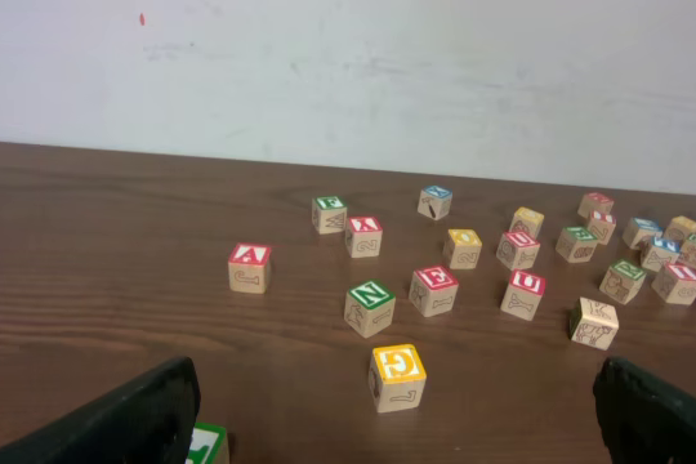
Question: Give the lateral move that would center the gripper on the green-faced cube at column 369, row 300.
Answer: 0.019 m left

Question: The red-lettered cube at column 249, row 263 within 0.1 m of the fingers' ends?
(A) No
(B) Yes
Answer: (A) No

Question: Robot, how far are your fingertips from the yellow-faced cube at column 397, row 375?
(A) 0.754 m
(B) 0.294 m
(C) 0.184 m
(D) 0.471 m
Answer: (C) 0.184 m

Question: How far does the hand have to reach forward to get level with the green-faced cube at column 369, row 300?
(A) 0.199 m
(B) 0.077 m
(C) 0.124 m
Answer: (A) 0.199 m

